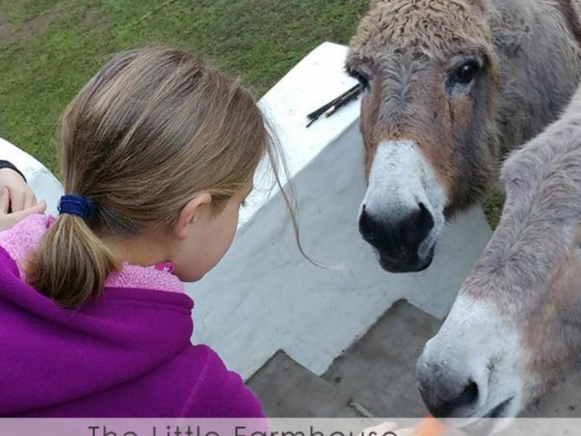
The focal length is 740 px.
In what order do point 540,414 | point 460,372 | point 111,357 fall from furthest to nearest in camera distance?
point 540,414 > point 460,372 > point 111,357

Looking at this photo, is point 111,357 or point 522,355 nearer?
point 111,357

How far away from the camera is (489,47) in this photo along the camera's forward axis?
322cm

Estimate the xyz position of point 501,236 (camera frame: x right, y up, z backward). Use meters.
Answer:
(0.65, -0.05, -2.31)

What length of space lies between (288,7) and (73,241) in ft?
17.5

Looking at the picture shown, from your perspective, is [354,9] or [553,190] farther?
[354,9]

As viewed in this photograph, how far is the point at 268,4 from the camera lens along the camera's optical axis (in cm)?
662

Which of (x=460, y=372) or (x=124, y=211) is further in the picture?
(x=460, y=372)

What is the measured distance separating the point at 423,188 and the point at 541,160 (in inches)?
29.4

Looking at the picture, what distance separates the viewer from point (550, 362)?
7.55ft

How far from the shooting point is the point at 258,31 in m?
6.31

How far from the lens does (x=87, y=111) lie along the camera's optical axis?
1642 millimetres

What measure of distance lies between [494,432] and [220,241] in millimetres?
1104

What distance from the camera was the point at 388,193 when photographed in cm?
294

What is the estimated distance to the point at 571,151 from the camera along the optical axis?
2.28 metres

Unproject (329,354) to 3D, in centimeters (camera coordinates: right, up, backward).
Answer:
(19, -67, -369)

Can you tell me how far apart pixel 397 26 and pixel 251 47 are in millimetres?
3085

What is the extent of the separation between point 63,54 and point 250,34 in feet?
6.83

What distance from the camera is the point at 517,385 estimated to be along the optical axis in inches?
88.0

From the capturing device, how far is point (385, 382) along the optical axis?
3.48 metres

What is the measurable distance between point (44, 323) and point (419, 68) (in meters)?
2.14

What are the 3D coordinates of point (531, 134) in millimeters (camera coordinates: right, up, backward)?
(1163, 407, -3594)

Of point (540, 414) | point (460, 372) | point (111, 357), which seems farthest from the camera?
point (540, 414)
